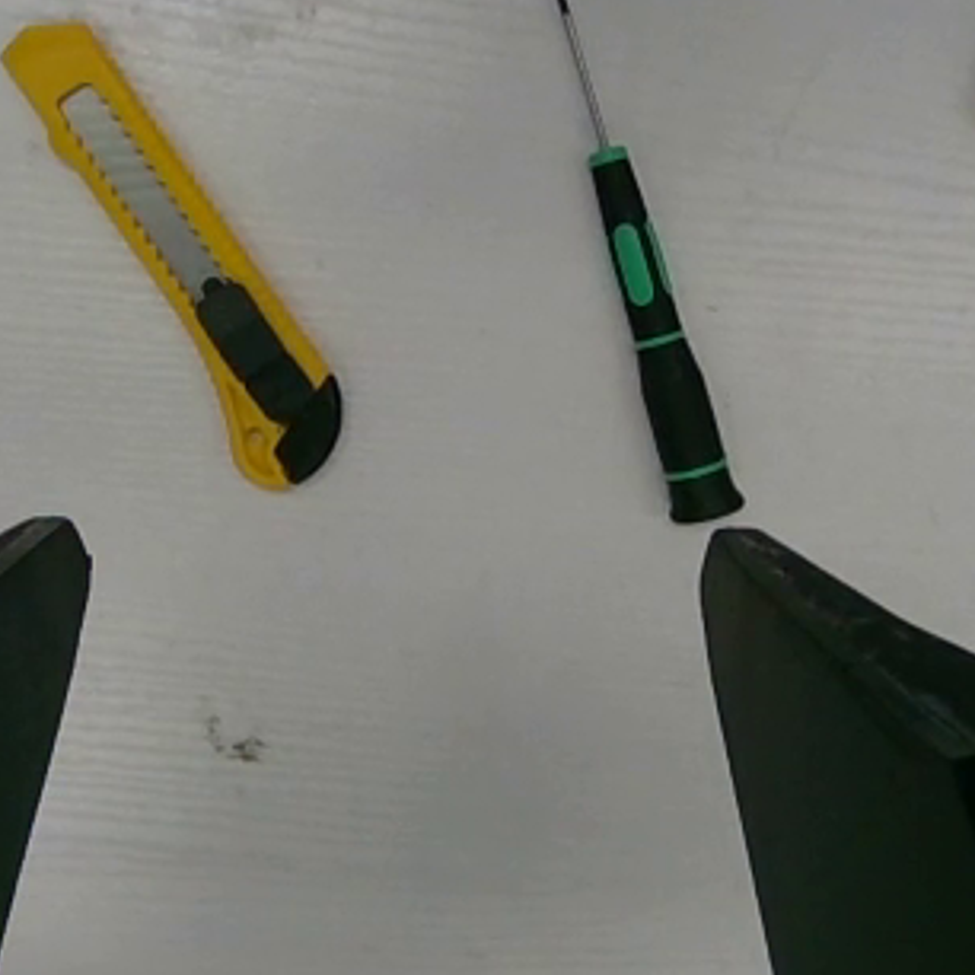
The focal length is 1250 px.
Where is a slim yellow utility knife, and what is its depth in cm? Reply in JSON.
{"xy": [275, 387], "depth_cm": 30.8}
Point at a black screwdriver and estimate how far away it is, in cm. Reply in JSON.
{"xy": [673, 380], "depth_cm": 31.4}
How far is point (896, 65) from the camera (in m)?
0.321
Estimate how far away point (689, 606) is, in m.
0.335
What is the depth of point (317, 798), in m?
0.333
